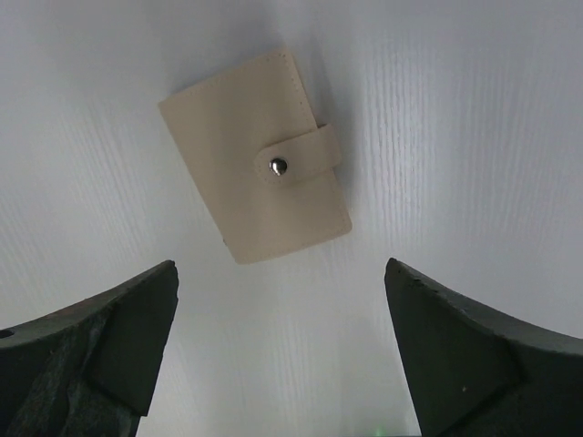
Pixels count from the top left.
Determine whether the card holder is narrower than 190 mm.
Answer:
yes
